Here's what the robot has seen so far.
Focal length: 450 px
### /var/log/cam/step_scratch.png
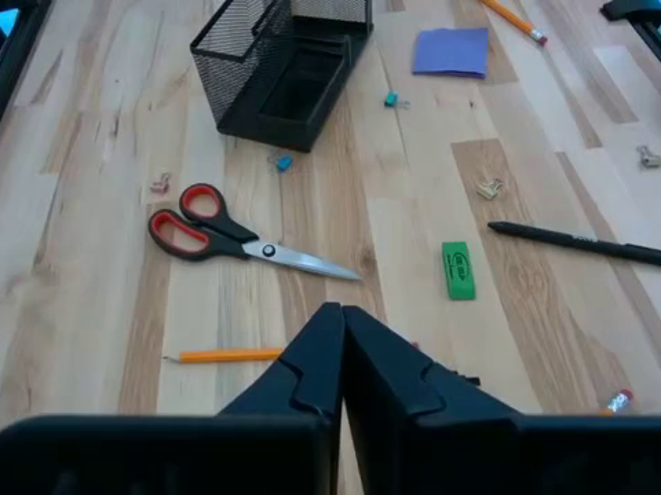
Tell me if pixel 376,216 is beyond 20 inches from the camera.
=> no
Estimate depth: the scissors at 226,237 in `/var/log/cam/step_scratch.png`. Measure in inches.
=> 15.2
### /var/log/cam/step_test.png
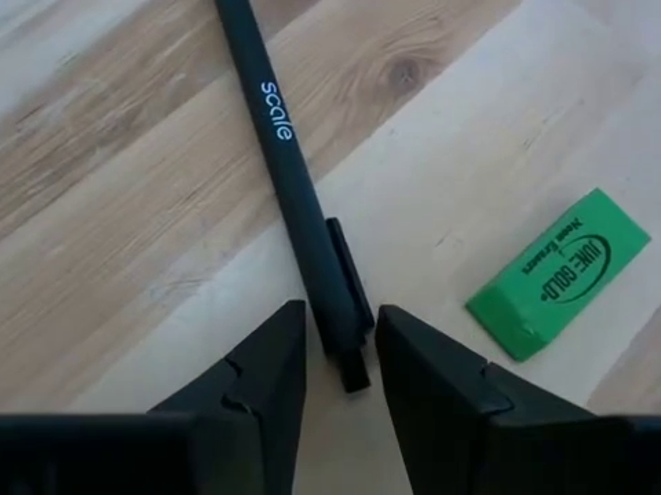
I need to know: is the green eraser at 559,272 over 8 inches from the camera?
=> no
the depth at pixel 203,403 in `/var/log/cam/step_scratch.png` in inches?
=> 12.5
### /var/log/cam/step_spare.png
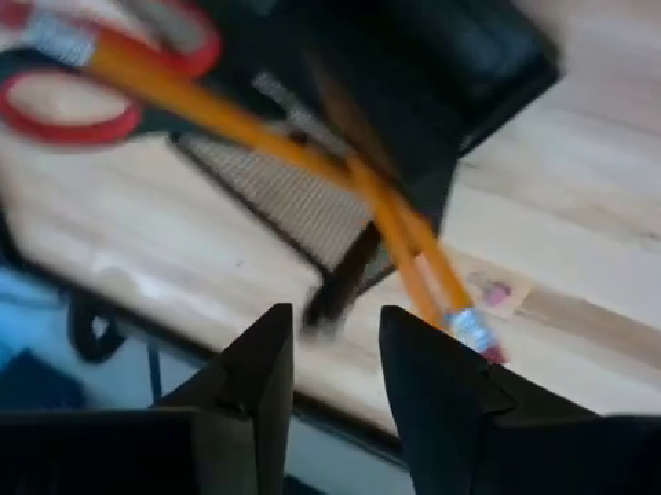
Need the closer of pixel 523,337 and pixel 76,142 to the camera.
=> pixel 76,142
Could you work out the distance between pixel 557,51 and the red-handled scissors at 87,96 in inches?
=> 11.6
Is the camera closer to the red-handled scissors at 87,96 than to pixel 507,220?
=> no
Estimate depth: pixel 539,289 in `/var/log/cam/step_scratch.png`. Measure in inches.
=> 13.8
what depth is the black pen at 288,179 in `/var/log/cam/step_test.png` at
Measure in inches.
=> 4.5
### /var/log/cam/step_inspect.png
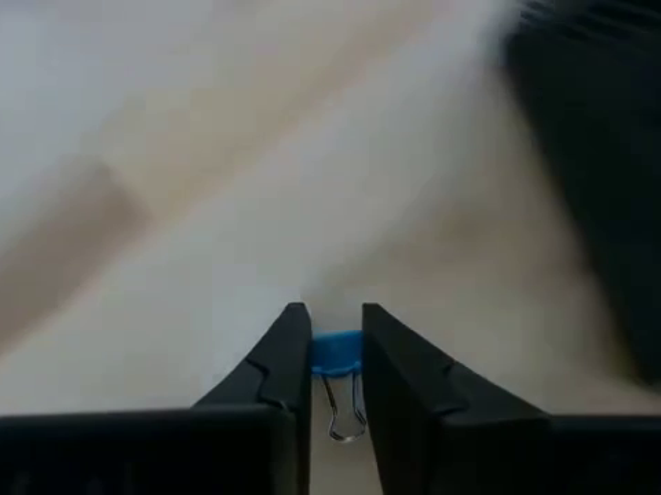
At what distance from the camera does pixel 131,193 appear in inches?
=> 4.8
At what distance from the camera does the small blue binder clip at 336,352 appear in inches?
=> 4.0
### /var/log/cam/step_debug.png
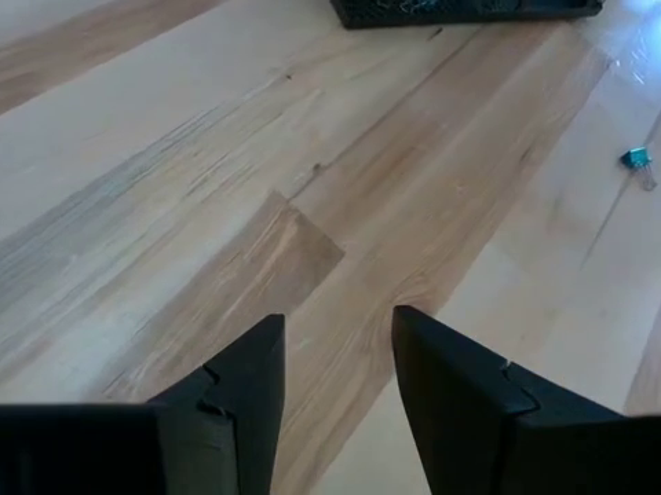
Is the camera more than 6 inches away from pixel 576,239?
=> yes
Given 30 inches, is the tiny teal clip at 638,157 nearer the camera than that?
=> yes
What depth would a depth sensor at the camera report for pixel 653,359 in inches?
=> 8.4
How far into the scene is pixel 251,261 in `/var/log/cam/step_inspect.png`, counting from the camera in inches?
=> 4.5
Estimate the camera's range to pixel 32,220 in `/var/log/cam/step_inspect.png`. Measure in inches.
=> 4.8
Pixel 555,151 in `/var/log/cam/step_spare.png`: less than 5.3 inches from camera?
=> no
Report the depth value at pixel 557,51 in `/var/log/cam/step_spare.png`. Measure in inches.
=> 7.9
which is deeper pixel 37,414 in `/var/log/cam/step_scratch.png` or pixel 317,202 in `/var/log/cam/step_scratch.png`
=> pixel 317,202 in `/var/log/cam/step_scratch.png`
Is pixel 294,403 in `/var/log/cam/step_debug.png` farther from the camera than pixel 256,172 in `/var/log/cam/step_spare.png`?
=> no
